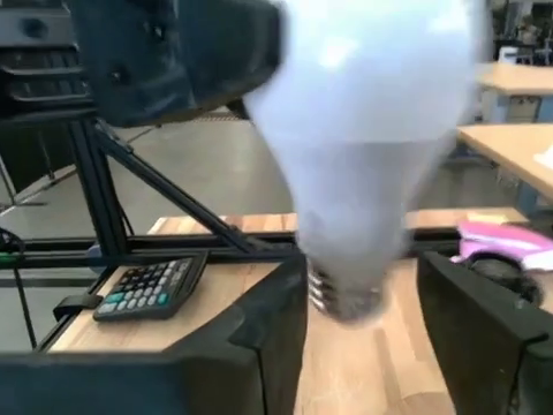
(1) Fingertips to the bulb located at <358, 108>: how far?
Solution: 4.8 centimetres in a straight line.
